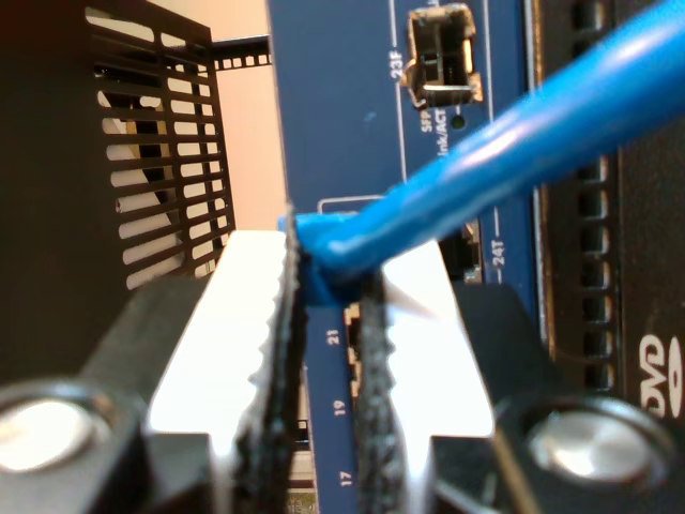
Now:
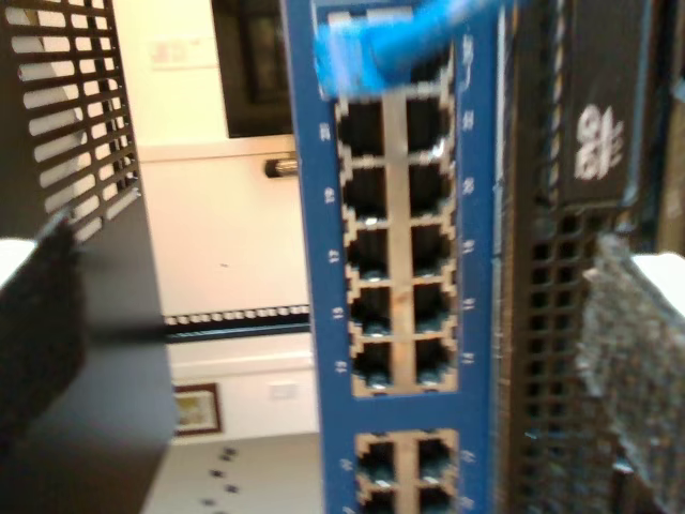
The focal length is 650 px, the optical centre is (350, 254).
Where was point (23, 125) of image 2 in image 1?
[115, 233]
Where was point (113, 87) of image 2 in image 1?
[216, 189]
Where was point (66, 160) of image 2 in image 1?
[159, 262]
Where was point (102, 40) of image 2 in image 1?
[208, 146]
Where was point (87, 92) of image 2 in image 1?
[187, 196]
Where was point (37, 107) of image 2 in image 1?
[133, 215]
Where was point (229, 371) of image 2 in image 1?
hidden
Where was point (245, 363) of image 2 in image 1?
hidden
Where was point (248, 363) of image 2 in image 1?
hidden
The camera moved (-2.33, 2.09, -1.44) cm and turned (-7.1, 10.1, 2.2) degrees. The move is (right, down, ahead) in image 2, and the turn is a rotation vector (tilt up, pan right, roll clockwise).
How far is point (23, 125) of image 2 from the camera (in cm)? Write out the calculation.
Same point in image 1: (115, 233)
Lens distortion: small
Corrected for the turn = (115, 233) rotated by (7.1, -10.1, -2.2) degrees = (-31, 158)
Disparity in x = -31 - 23 = -54 px
Pixels from centre = -31 - 350 = -381 px
Depth = (focal length × move right - pixels from centre × move ahead) / disparity = (650 × (-2.33) - (-381) × (-1.44)) / (-54) = (-1514.5 - 548.64) / (-54) = -2063.14 / (-54) = 38.2 cm
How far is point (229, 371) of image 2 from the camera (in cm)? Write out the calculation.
Same point in image 1: hidden, so can't triangulate
Depth ≈ 212.2 cm
